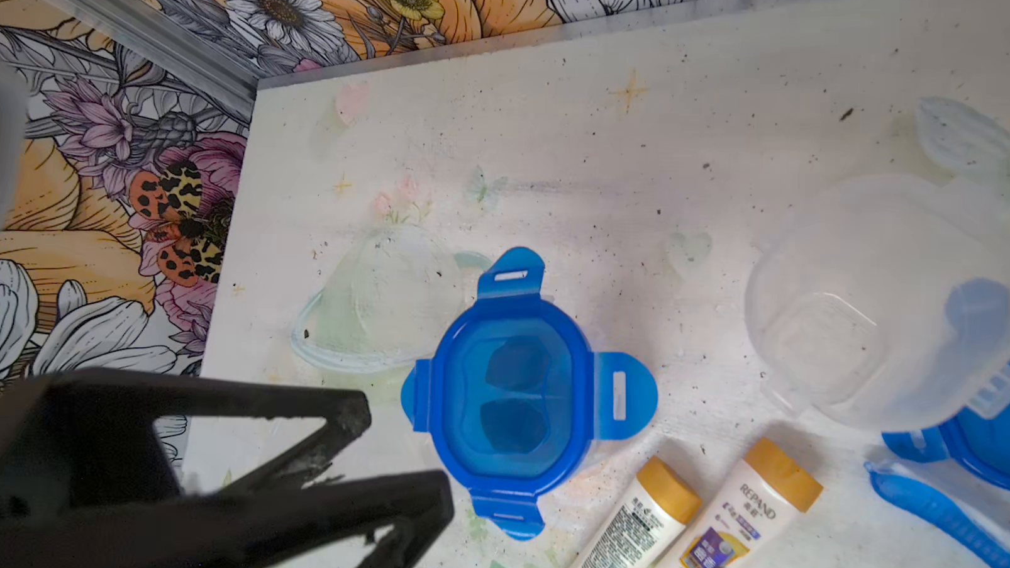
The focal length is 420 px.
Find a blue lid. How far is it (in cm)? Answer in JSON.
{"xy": [513, 399], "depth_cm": 19.5}
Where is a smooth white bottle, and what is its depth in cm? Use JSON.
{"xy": [656, 509], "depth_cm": 27.9}
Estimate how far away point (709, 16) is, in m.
0.333
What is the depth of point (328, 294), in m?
0.463
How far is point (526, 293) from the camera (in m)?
0.191
